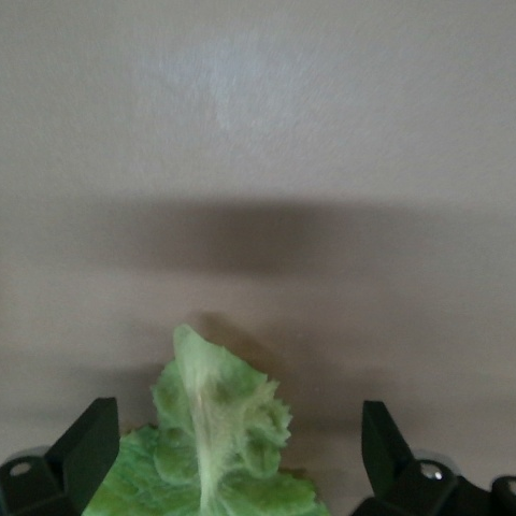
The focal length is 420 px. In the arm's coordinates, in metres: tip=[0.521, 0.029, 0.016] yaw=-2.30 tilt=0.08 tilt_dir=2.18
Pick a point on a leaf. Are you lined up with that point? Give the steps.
Leaf: at (210, 436)
Going straight down, the gripper lands at: (244, 407)
Offset right in the picture ~ -0.013 m
Offset up in the picture ~ -0.011 m
Picture right, in the arm's axes = (cos(yaw), sin(yaw)) = (cos(-2.30), sin(-2.30)) = (-0.666, -0.746)
Picture up, in the arm's axes = (-sin(yaw), cos(yaw)) = (0.746, -0.666)
Move = offset right * picture right + offset up * picture up = -0.013 * (-0.666, -0.746) + (-0.011) * (0.746, -0.666) = (0.000, 0.017) m
Target = tip + move = (0.521, 0.029) + (0.000, 0.017) = (0.521, 0.046) m
Length of the move = sqrt(0.000**2 + 0.017**2) = 0.017 m
Lined up (within 0.02 m)? 0.017 < 0.02, so yes
